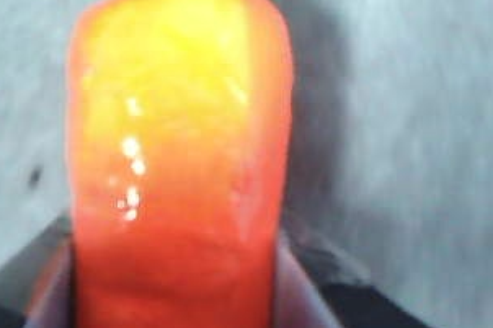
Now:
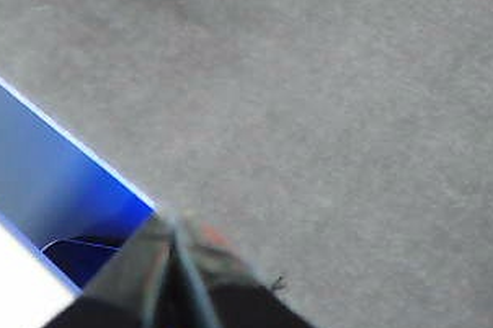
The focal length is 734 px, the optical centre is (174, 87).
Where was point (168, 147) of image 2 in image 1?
out of view
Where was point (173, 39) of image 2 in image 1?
out of view
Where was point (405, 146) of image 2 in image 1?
out of view
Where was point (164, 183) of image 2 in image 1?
out of view
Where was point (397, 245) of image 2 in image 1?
out of view
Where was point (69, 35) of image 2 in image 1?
out of view
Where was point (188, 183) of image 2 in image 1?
out of view
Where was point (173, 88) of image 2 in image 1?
out of view
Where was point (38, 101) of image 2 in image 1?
out of view
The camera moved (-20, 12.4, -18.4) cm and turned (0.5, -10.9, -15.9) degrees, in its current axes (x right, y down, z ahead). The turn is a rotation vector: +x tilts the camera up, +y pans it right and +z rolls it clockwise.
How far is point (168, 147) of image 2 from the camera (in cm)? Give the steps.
In image 1: out of view, so can't triangulate
Estimated depth ≈ 34.5 cm
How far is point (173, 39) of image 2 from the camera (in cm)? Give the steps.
In image 1: out of view, so can't triangulate
Estimated depth ≈ 36.4 cm
